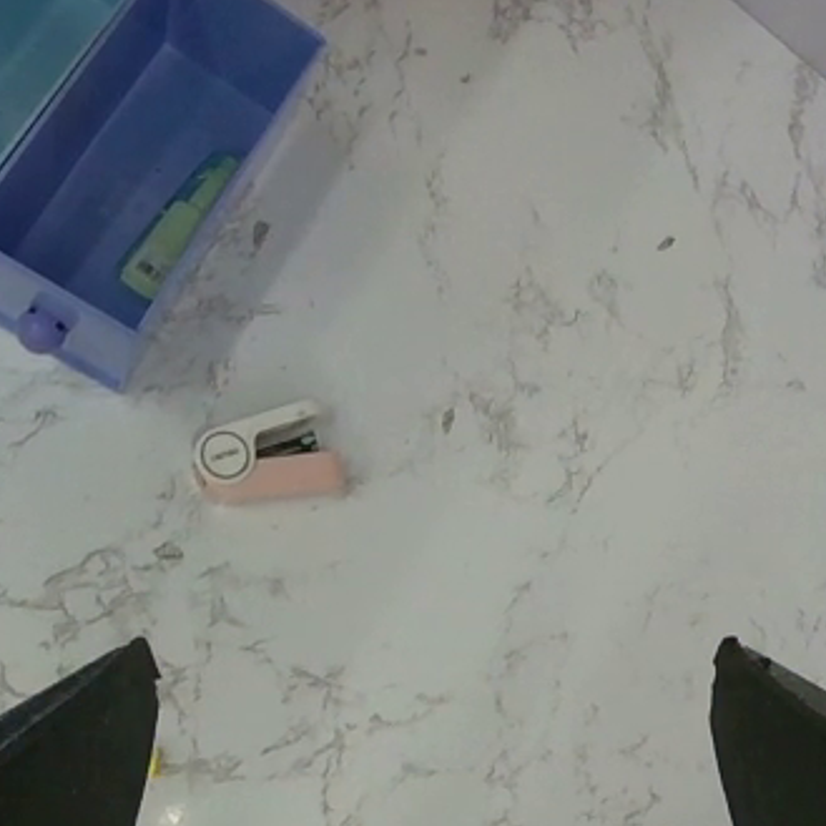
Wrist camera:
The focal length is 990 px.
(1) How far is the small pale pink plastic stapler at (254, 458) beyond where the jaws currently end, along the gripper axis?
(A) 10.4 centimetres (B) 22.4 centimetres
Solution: (B)
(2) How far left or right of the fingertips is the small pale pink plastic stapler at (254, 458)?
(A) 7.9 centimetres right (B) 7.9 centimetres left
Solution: (B)
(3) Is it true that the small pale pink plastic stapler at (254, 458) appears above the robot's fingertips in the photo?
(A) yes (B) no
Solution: (A)
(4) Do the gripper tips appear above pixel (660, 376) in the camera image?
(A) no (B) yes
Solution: (A)
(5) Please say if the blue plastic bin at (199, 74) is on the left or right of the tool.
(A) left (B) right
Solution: (A)
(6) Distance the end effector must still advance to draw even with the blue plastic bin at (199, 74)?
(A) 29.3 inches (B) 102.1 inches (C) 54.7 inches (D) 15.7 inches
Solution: (D)
